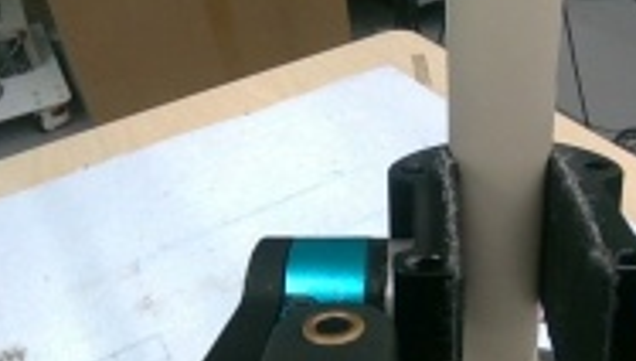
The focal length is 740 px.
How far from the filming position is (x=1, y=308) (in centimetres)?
45.4

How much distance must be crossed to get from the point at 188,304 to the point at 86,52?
1655 mm

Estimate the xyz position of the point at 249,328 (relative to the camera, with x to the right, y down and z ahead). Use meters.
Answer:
(-0.007, 0.015, 0.078)

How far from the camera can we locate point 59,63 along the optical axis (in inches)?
89.51

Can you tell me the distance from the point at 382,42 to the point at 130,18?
1346 millimetres

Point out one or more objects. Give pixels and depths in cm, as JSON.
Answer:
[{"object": "handle", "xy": [501, 32], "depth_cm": 8.8}]

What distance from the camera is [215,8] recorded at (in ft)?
6.480

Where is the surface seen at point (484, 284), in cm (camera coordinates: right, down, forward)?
(2.3, 1.4, 10.0)

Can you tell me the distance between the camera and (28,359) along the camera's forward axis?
41.4cm

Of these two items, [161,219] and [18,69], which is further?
[18,69]

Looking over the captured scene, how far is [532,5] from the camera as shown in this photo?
87mm

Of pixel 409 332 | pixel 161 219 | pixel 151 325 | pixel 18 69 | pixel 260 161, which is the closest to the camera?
pixel 409 332

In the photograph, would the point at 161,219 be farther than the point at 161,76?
No

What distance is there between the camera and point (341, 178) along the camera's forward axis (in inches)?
20.04

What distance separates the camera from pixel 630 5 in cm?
231.0

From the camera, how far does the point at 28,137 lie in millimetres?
2057

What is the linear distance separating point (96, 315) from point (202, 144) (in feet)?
0.590
